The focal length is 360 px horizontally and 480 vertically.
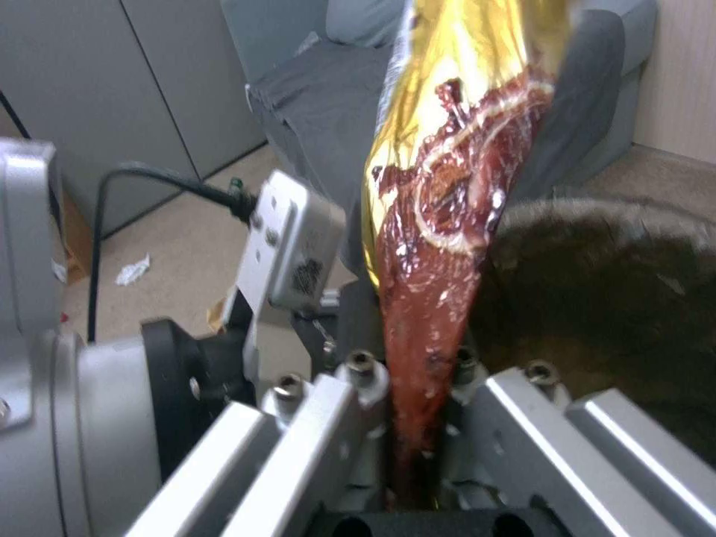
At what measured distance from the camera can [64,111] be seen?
1513 mm

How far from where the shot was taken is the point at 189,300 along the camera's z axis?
47.21 inches

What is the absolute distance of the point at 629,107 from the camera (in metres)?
0.93

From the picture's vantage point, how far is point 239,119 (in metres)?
1.78

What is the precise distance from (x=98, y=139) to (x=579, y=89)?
1826mm

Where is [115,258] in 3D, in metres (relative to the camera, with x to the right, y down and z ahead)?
(-1.109, -0.038, 1.649)

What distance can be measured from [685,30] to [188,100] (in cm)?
175.4

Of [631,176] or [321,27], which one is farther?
[321,27]

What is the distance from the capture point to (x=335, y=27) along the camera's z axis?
1.36m

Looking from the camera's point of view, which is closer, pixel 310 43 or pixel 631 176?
pixel 631 176

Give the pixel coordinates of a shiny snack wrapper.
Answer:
(447, 193)

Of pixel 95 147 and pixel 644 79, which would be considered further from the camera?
pixel 95 147

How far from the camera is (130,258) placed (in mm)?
1593

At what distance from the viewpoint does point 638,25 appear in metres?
0.82

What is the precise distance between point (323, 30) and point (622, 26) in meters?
1.20

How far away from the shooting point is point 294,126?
2.850 ft

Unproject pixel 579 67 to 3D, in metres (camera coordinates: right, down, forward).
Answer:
(0.461, -0.317, 0.755)

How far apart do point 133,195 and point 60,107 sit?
37.9 centimetres
